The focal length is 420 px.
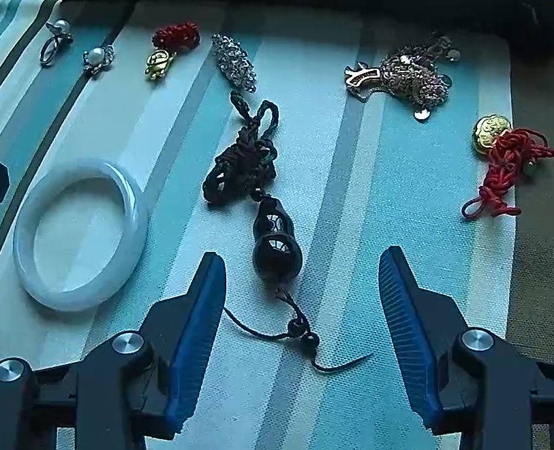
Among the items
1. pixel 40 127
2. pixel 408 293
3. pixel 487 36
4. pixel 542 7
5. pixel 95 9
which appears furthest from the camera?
pixel 95 9

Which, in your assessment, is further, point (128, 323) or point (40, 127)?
point (40, 127)

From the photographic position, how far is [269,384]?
13.6cm

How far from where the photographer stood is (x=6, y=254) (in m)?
0.173

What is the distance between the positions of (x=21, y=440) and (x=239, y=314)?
0.318 ft

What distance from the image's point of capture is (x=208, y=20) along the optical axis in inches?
8.24

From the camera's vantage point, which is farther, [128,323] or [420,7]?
[420,7]

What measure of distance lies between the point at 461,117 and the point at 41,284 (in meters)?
0.195

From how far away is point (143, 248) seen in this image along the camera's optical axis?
161mm

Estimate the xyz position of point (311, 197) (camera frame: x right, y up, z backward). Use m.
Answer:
(0.013, 0.011, -0.160)

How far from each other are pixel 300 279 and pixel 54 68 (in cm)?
19.9

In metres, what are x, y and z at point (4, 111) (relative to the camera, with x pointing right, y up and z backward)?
(-0.172, 0.063, -0.213)

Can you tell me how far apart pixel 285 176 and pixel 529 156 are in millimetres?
100

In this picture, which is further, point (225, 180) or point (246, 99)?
point (246, 99)

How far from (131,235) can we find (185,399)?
9.6cm

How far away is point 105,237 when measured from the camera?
16.8 centimetres

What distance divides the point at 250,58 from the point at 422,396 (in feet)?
0.559

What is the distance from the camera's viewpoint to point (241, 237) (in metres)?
0.159

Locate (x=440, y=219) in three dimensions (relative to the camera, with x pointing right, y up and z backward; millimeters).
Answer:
(61, 1, -148)

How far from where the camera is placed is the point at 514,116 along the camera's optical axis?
0.157 meters

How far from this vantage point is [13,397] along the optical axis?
0.206 feet

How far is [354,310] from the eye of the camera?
0.463 ft

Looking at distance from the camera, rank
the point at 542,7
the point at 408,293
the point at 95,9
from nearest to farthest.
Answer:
the point at 408,293 → the point at 542,7 → the point at 95,9
